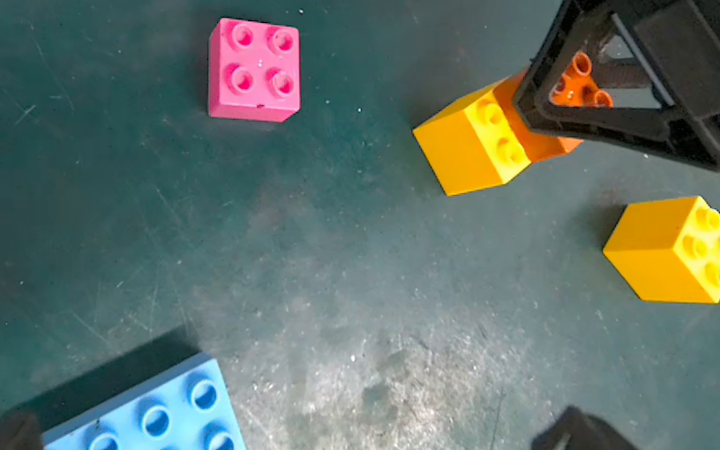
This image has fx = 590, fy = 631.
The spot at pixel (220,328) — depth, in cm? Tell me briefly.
I'd say 21.6 cm.

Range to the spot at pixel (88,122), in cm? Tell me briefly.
Its depth is about 19.9 cm.

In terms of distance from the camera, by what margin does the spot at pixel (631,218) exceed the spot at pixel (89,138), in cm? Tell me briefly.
That's about 10.6 cm.

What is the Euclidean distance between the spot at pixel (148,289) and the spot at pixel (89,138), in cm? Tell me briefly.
My estimate is 5.4 cm.

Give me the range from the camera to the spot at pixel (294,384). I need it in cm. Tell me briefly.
About 22.7 cm.

